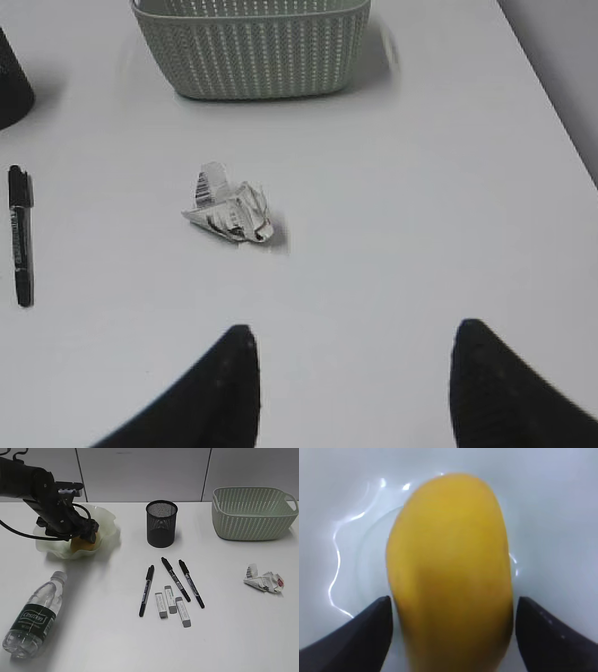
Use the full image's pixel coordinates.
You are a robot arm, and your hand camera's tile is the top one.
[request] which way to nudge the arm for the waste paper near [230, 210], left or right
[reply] Left for the waste paper near [230, 210].
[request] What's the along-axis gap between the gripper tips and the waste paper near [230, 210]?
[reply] 297 mm in the pointing direction.
